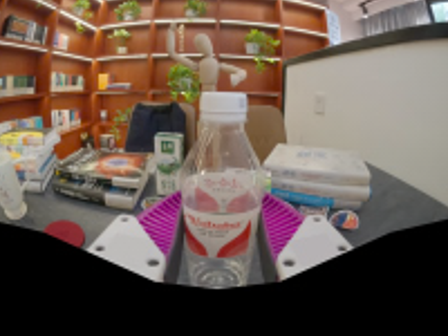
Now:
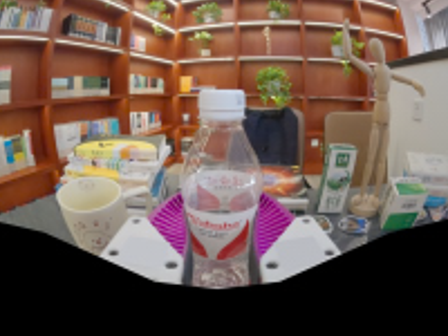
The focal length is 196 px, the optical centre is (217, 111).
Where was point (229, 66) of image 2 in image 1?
[143, 63]
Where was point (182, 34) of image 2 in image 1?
[103, 32]
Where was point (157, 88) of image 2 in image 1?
[77, 86]
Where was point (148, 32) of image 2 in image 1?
[71, 30]
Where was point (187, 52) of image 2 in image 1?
[105, 50]
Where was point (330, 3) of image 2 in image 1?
[251, 2]
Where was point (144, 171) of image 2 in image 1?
[35, 153]
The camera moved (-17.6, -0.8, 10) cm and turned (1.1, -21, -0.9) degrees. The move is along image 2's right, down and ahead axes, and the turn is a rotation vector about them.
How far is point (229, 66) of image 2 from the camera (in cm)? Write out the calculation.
Same point in image 1: (143, 63)
Lens distortion: too large to triangulate
Depth by eye ≈ 240.7 cm
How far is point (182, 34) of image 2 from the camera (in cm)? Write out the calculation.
Same point in image 1: (103, 32)
Lens distortion: too large to triangulate
Depth by eye ≈ 249.5 cm
